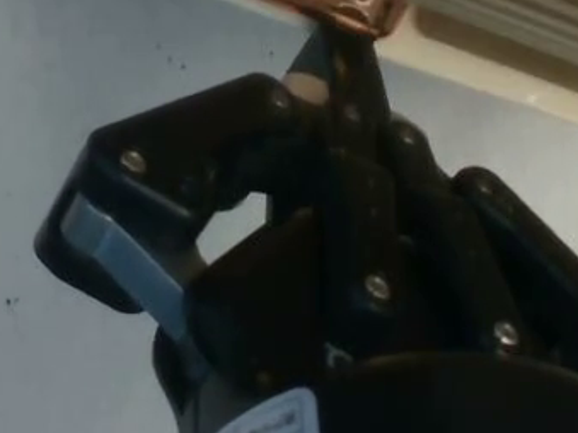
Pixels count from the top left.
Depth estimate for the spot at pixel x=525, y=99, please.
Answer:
That's 29.6 centimetres.
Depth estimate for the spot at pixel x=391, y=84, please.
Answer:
That's 42.4 centimetres.
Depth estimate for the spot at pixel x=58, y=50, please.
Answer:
That's 38.8 centimetres.
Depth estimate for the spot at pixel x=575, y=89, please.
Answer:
That's 29.5 centimetres.
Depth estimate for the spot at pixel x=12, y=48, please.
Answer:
That's 38.4 centimetres.
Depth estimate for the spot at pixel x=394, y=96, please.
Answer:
That's 42.6 centimetres.
